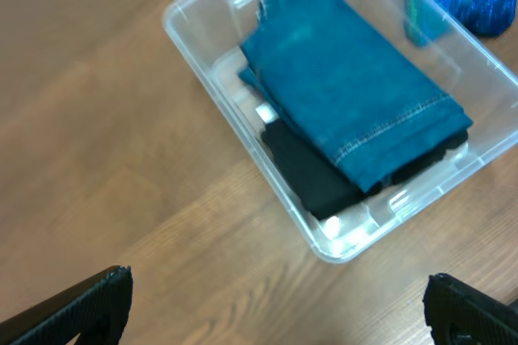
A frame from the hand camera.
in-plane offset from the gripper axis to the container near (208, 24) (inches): 4 to the left, 3 up
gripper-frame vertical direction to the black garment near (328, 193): down
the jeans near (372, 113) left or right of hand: right
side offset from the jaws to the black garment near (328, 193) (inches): 2 to the right
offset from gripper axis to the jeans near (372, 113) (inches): 4 to the right, 1 down
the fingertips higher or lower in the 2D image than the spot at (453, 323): higher
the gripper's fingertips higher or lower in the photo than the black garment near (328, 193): lower
